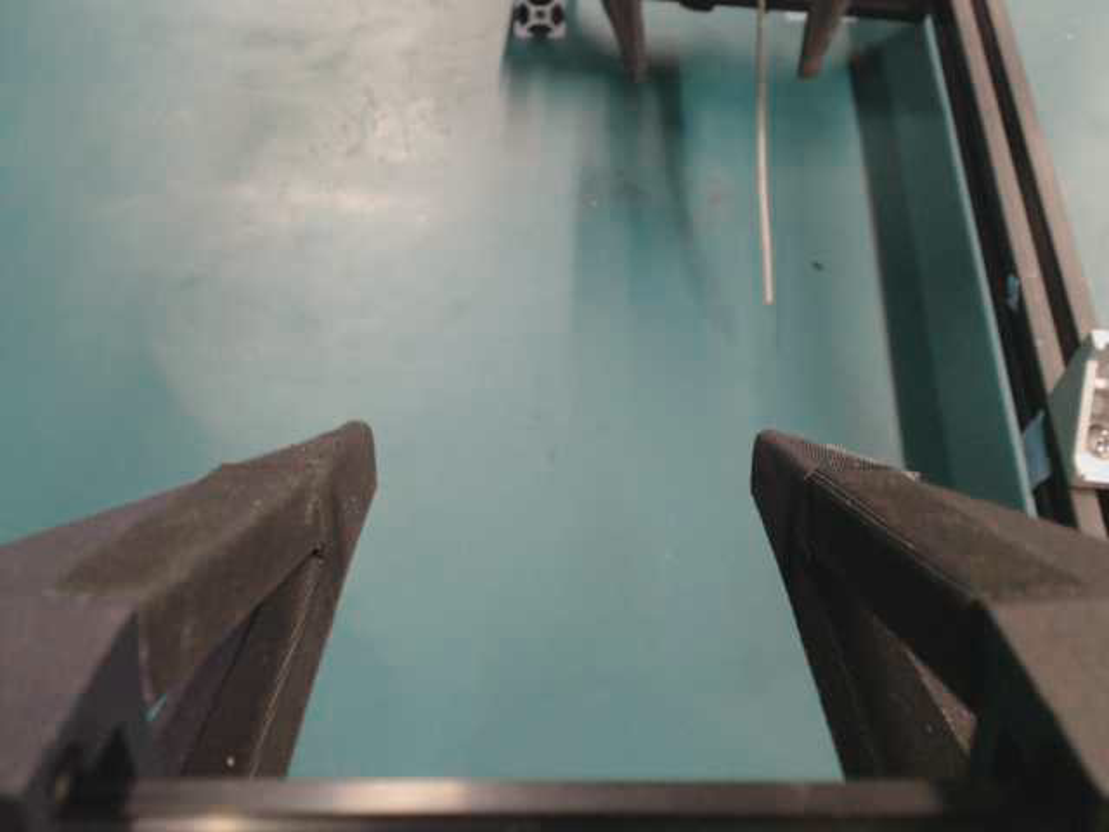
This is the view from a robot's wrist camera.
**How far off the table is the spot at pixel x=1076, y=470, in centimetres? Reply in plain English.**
Its height is 4 centimetres.

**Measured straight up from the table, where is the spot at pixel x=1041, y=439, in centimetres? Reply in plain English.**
Its height is 3 centimetres.

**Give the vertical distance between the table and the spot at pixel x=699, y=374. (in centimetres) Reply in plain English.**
Its height is 0 centimetres.

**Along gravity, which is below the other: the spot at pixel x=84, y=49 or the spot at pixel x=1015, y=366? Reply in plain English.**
The spot at pixel x=84, y=49 is lower.

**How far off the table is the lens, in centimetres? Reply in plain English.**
The camera is at 26 centimetres.

